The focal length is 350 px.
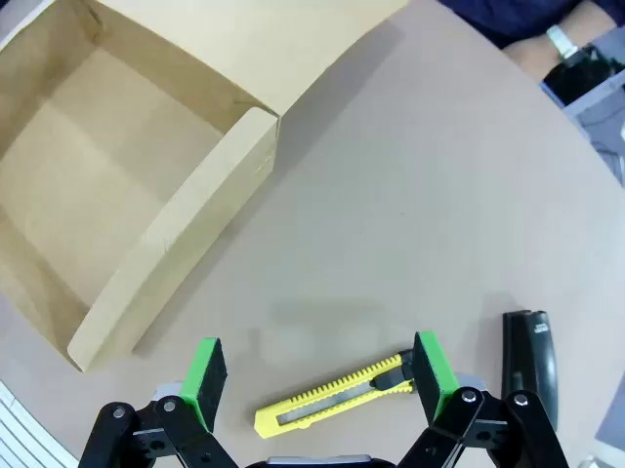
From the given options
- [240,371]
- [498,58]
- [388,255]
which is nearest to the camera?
[240,371]

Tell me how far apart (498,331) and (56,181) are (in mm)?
406

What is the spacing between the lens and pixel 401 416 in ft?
0.840

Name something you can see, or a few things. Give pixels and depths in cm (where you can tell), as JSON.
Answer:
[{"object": "box wall", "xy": [185, 244]}, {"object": "knife", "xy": [338, 398], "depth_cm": 25.1}, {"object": "stapler", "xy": [529, 355], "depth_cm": 24.8}]

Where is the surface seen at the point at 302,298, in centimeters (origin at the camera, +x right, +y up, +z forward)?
(-0.8, -4.2, 25.9)

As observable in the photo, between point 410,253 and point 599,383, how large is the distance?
0.302m

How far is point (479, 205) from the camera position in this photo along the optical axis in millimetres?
293

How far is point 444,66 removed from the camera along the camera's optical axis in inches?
12.28

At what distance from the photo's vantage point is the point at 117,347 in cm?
19.0

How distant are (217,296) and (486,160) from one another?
10.52 inches

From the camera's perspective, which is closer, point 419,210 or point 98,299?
point 98,299

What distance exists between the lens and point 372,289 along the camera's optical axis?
0.879 ft

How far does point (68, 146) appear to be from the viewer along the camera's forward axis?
0.811 ft

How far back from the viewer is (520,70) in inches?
13.08

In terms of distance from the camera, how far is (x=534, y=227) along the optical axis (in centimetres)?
29.9

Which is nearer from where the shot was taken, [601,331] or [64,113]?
[64,113]

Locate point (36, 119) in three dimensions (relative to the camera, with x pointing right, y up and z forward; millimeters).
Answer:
(-259, 115, 245)

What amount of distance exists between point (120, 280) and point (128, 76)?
0.687ft
